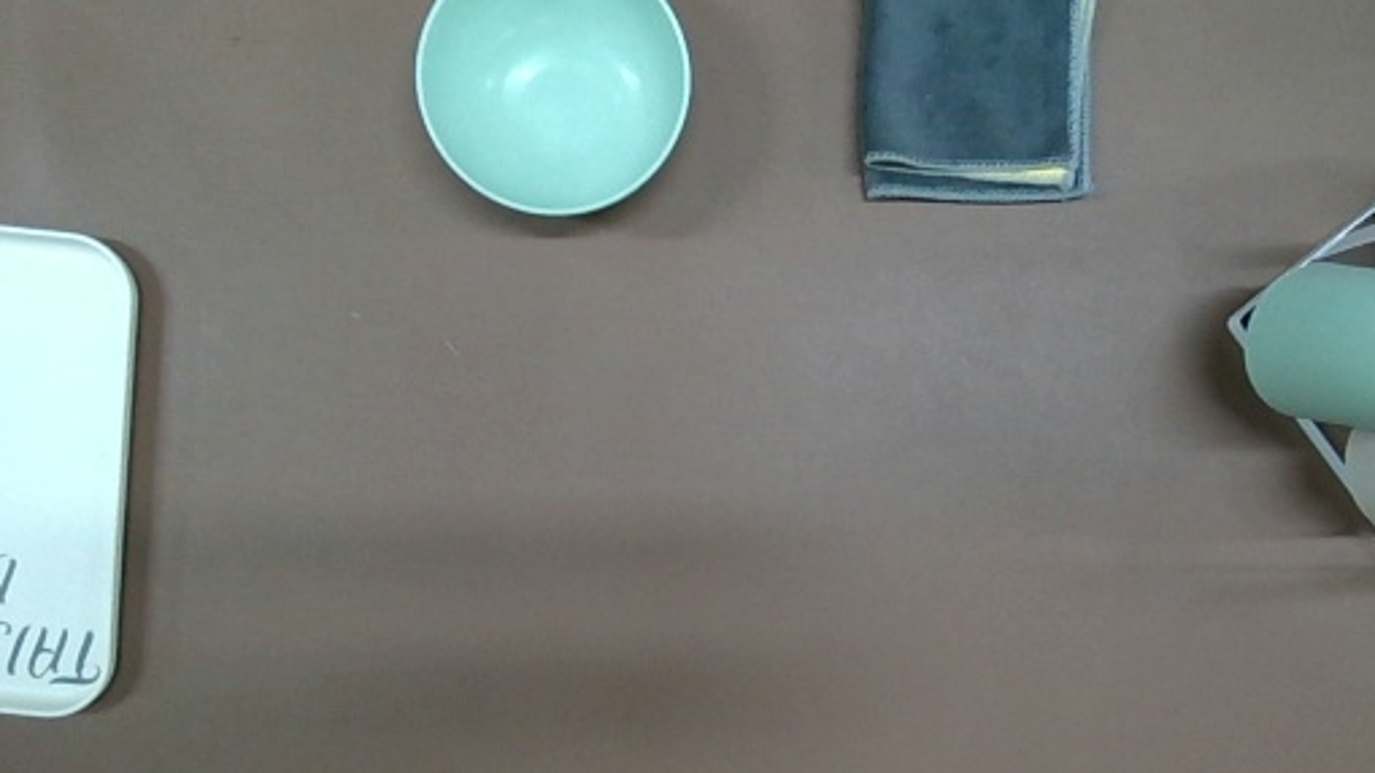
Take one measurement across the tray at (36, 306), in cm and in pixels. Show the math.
Real size ~ 26.5 cm
Edge pixels: (37, 231), (37, 714)
Size in pixels = 714 - 231 = 483 px
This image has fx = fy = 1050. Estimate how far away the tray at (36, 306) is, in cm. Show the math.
Depth = focal length * real size / size in pixels = 1050 * 26.5 / 483 = 57.6 cm
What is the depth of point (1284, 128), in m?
0.570
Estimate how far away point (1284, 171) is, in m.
0.572
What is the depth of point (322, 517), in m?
0.577
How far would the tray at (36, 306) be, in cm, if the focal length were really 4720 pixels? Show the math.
Depth = focal length * real size / size in pixels = 4720 * 26.5 / 483 = 259.0 cm
